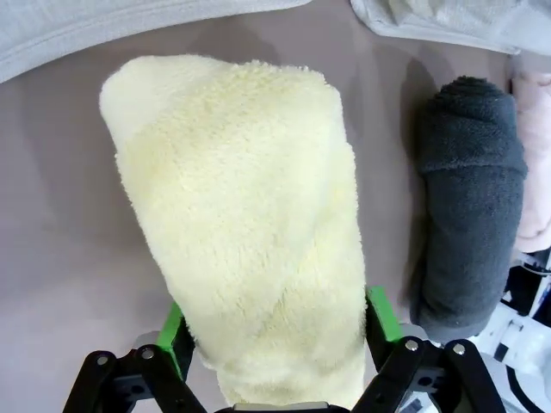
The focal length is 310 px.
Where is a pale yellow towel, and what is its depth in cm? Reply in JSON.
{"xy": [250, 224], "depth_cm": 8.6}
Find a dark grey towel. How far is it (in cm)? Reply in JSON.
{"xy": [469, 215], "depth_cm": 17.3}
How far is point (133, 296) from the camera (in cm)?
14.2
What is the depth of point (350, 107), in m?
0.173
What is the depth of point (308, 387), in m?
0.113
